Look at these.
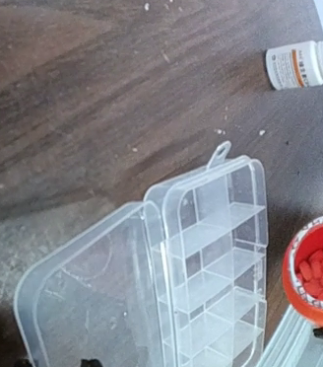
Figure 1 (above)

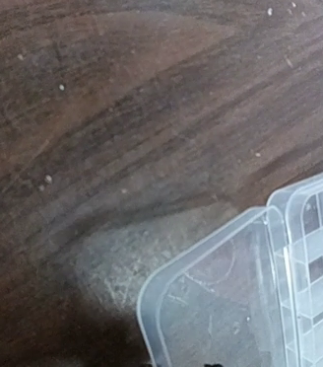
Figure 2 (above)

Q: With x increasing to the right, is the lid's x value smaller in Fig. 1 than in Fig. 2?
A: yes
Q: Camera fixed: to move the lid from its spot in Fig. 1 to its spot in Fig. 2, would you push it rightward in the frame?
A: yes
